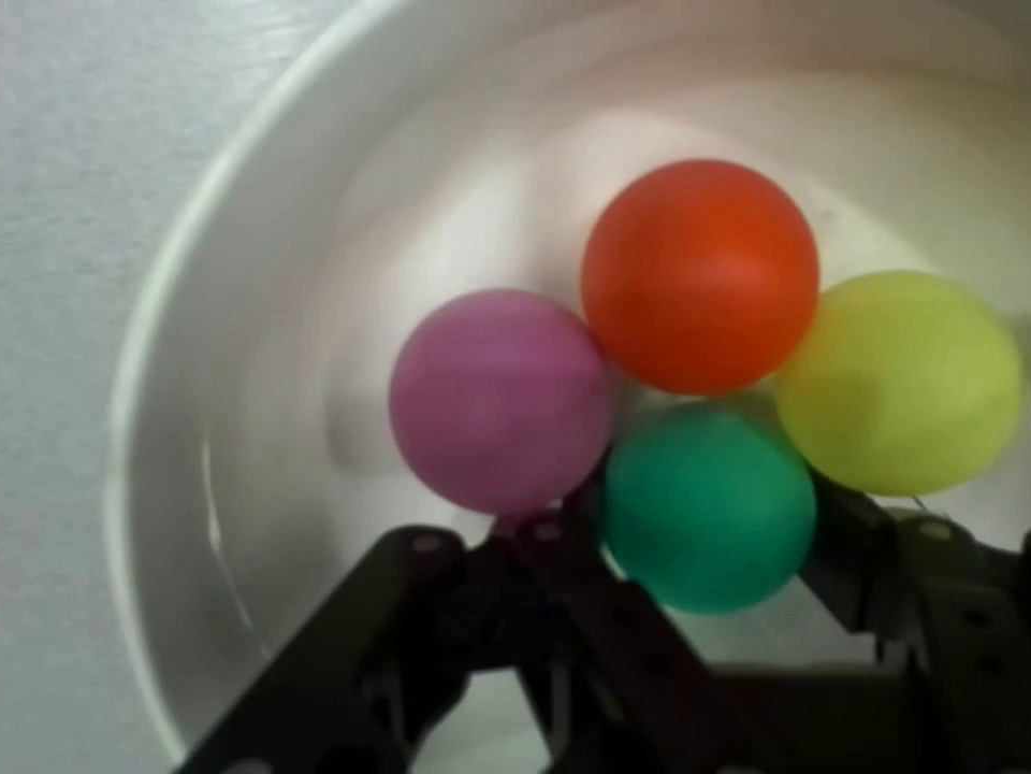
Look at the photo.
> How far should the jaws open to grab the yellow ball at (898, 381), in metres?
Just about 0.036 m.
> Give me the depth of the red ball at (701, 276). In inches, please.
The red ball at (701, 276) sits about 4.8 in away.
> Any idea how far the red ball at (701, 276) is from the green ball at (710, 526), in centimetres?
~4.3 cm
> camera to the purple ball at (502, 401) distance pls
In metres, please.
That's 0.134 m.
